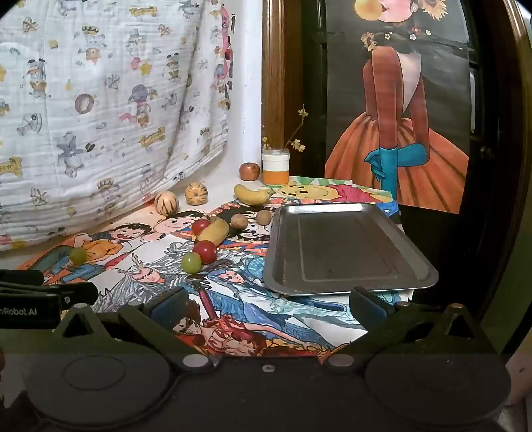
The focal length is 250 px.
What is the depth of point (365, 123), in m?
0.834
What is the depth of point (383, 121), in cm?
80.5
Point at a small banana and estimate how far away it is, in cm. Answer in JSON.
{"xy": [212, 230], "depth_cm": 34.2}
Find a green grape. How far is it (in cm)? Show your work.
Pixel: (191, 262)
Endpoints: (191, 251), (191, 274)
Apparent span = 274 − 251 = 23 px
Real span ≈ 2.7 cm
Depth = focal length × real span / apparent span = 250 × 2.7 / 23 = 29.3 cm
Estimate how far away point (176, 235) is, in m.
0.386
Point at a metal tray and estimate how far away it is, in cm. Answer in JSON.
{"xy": [345, 285], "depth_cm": 25.8}
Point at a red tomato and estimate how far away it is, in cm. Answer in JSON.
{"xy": [204, 251], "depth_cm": 29.9}
